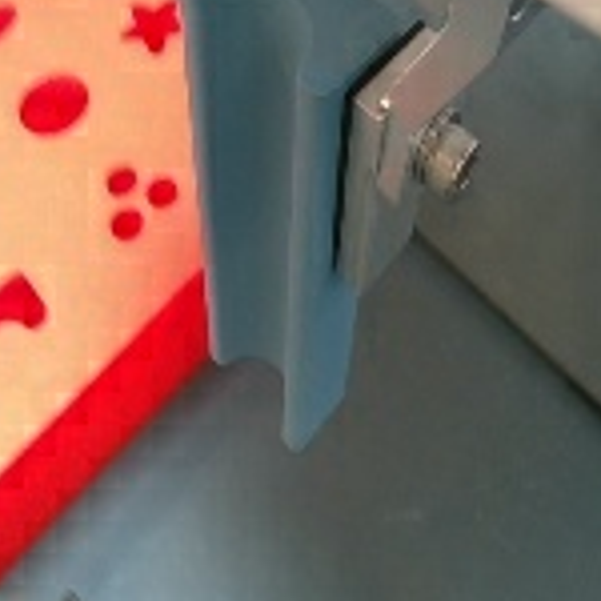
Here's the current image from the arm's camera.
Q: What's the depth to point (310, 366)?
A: 15.9 centimetres
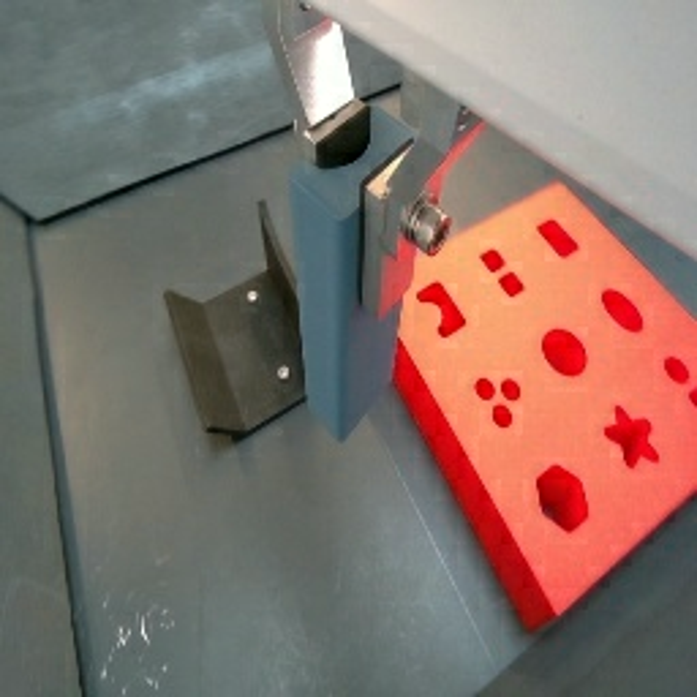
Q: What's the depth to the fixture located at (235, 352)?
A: 39.2 centimetres
